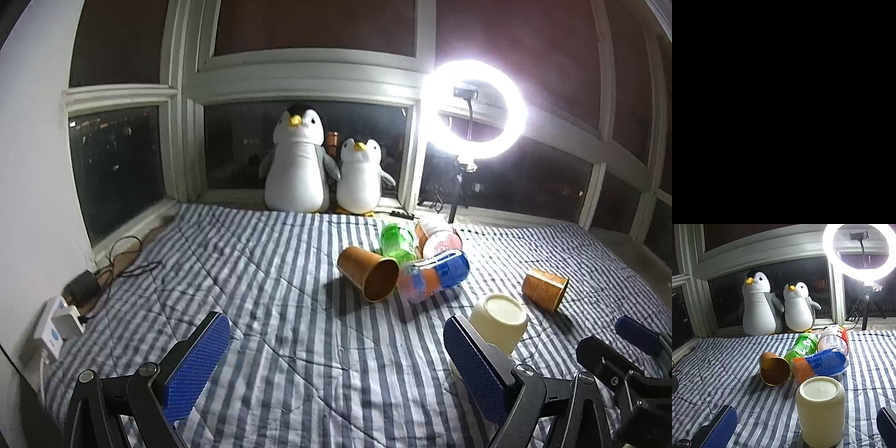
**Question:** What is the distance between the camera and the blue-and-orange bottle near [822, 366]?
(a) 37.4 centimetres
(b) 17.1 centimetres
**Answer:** (a) 37.4 centimetres

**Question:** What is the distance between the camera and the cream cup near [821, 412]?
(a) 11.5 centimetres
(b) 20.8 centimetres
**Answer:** (b) 20.8 centimetres

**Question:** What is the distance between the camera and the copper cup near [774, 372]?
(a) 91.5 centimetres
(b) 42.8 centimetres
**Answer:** (b) 42.8 centimetres

